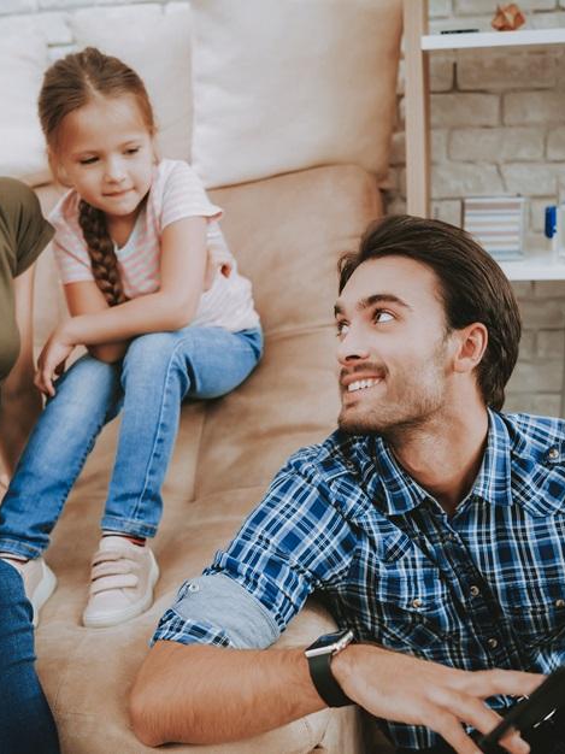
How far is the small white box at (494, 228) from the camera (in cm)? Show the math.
Opposite edges: (462, 225), (526, 225)
Real size ~ 12.7 cm
Size in pixels = 526 - 462 = 64 px
Focal length ~ 940 px
Depth = focal length * real size / size in pixels = 940 * 12.7 / 64 = 186.5 cm
